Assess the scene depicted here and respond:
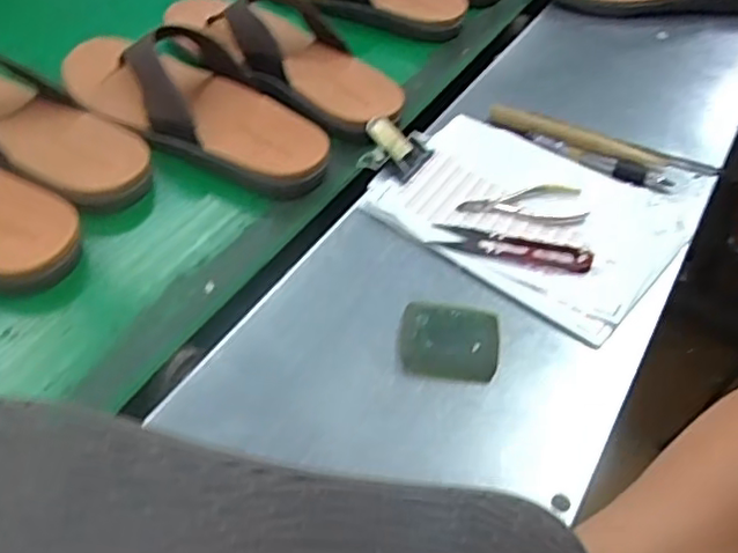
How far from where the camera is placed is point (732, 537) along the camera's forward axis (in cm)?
33.4

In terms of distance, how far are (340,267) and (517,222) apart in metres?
0.146

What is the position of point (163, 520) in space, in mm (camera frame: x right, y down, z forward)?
(-70, 83, 245)

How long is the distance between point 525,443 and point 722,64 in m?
0.562

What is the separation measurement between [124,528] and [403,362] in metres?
0.263

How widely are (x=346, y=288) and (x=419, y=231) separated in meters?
0.080

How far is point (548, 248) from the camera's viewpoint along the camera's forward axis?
0.546 m

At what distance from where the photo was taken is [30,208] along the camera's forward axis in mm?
530

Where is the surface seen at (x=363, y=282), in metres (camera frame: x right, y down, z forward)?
(-0.004, 0.005, 0.528)

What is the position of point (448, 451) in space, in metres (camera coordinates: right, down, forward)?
(0.048, 0.106, 0.434)

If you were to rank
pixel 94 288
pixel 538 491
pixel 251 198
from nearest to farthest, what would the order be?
pixel 538 491 → pixel 94 288 → pixel 251 198

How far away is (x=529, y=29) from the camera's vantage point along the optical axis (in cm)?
79.5

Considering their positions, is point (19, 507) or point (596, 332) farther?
point (596, 332)

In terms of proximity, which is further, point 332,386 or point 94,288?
point 94,288

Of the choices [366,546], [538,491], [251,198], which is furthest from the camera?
[251,198]

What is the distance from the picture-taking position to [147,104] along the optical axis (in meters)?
0.622

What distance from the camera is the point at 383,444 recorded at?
43.4 cm

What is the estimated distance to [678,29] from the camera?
2.608ft

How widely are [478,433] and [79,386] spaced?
0.858 feet

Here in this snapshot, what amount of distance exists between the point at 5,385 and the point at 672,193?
0.536 meters

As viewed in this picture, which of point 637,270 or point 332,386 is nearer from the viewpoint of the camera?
point 332,386

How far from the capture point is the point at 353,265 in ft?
1.765

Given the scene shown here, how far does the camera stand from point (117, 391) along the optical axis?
0.479m
